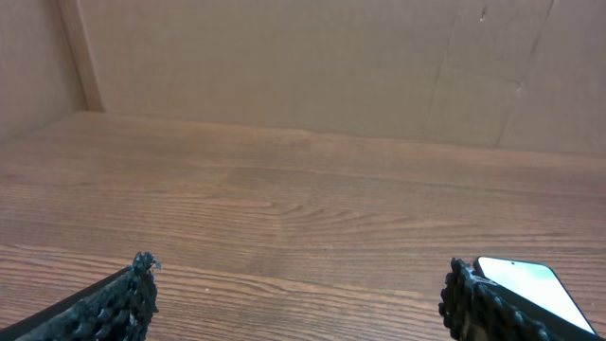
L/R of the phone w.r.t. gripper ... right
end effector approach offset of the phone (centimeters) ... 15.8
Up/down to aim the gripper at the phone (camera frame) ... down
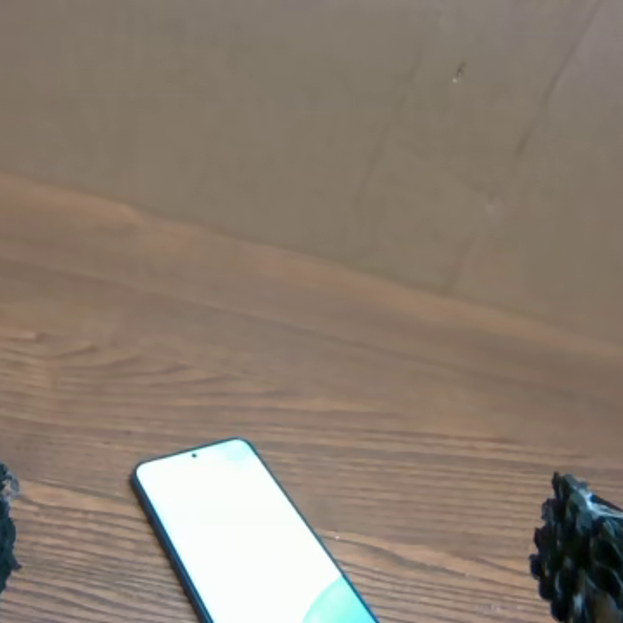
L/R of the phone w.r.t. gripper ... left
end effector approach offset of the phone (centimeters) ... 11.8
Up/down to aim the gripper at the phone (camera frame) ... down
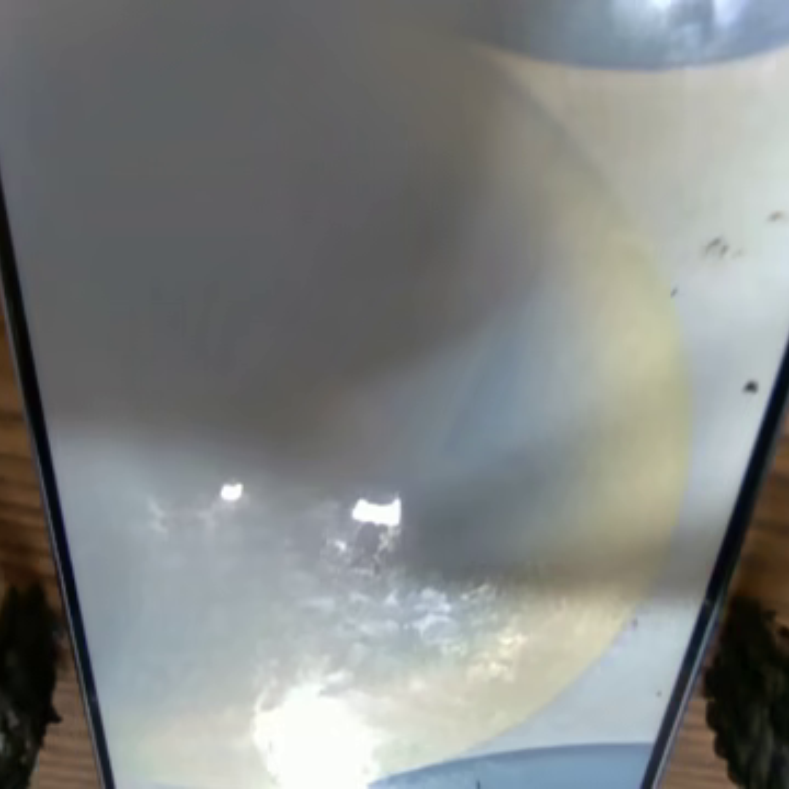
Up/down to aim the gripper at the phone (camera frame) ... up
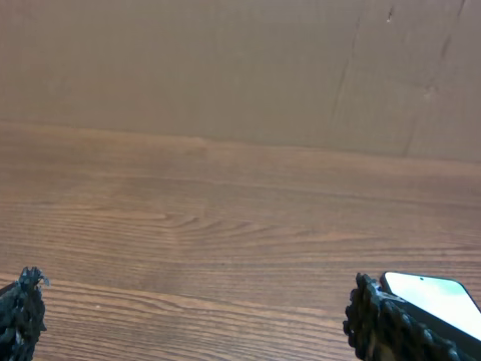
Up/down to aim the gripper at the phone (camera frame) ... down
